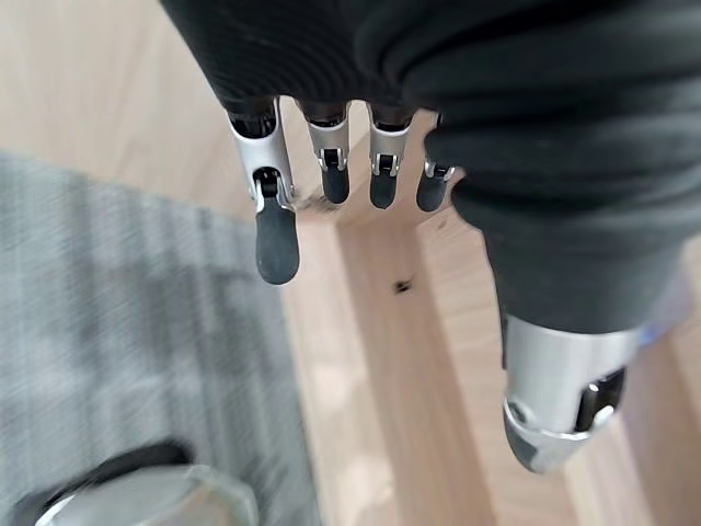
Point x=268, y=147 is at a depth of 116 mm.
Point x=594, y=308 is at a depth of 60 mm.
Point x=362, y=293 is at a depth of 627 mm.
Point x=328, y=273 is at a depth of 600 mm.
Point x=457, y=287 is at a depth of 671 mm.
